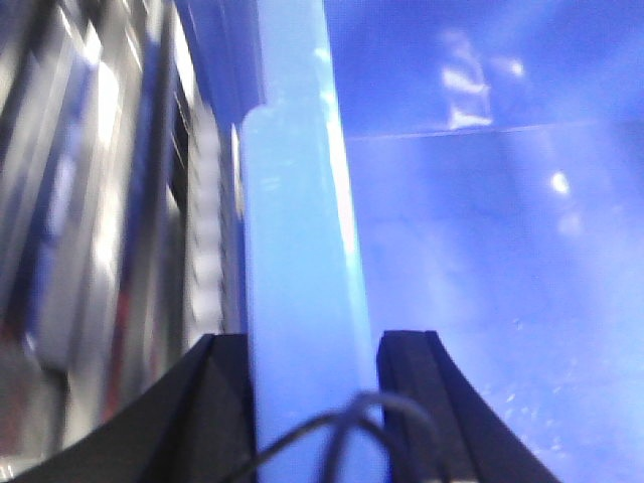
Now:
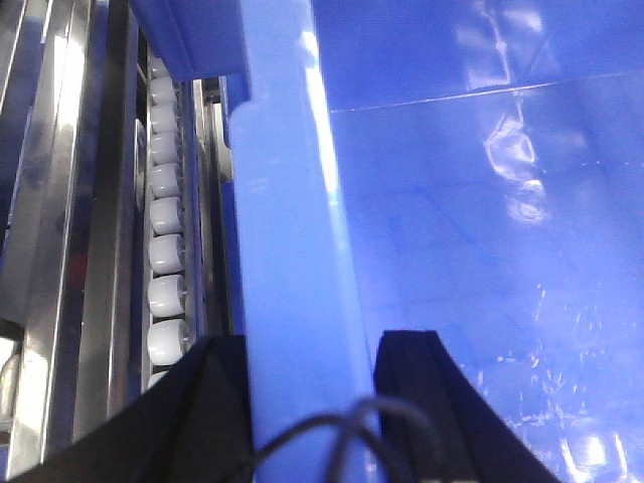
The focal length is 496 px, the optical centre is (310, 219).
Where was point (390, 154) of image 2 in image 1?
[478, 214]
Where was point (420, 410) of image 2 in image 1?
on the gripper
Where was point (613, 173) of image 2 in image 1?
out of view
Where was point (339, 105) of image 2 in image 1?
[429, 159]
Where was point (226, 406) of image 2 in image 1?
on the gripper
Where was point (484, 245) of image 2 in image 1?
[569, 316]
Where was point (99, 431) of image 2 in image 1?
on the gripper
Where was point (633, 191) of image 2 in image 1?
out of view
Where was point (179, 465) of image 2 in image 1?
on the gripper
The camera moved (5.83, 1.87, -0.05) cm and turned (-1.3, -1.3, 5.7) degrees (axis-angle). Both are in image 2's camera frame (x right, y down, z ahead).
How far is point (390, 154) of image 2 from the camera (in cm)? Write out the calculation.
Match in image 1: (478, 214)
Lens distortion: small
Corrected for the turn = (478, 214) rotated by (1.3, 1.3, -5.7) degrees = (489, 185)
Parallax in x = 489 - 390 = 99 px
Pixels from centre = 489 - 310 = 179 px
Depth = (focal length * move right - pixels from centre * move ahead) / parallax = (496 * 5.83 - 179 * (-0.05)) / 99 = (2891.68 - (-8.95)) / 99 = 2900.63 / 99 = 29.3 cm
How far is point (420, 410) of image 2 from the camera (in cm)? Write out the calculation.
Match in image 1: it moves with the camera, so can't triangulate
Depth ~ 8.0 cm
